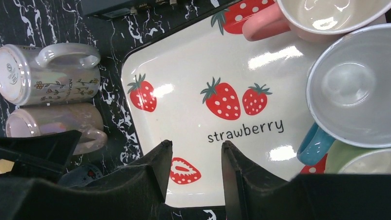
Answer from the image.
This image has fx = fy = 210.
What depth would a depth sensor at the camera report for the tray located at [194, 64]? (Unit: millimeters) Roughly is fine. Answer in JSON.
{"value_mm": 301}
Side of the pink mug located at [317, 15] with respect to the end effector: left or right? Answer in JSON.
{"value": "right"}
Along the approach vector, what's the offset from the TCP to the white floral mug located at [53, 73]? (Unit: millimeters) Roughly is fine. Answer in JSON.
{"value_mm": 169}
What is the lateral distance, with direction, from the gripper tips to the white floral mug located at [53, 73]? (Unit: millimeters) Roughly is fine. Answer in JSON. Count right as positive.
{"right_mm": -215}
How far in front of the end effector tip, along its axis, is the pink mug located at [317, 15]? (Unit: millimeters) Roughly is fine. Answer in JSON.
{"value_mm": 146}
